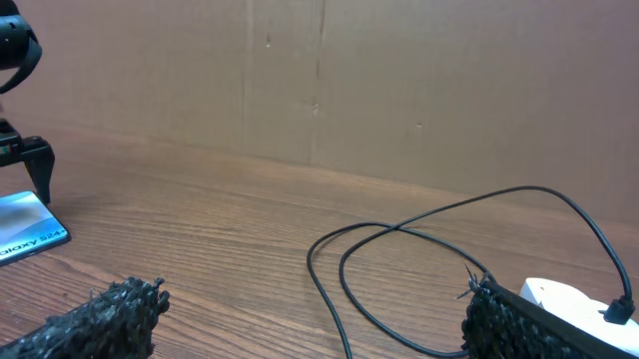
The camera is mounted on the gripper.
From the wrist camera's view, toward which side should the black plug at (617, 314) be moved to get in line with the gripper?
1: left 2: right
1
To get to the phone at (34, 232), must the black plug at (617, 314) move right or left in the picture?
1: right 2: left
2
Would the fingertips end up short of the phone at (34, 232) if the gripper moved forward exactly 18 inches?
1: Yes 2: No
2
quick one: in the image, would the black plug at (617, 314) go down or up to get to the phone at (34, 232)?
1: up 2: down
1
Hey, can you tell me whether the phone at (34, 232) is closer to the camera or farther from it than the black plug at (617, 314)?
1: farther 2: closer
1
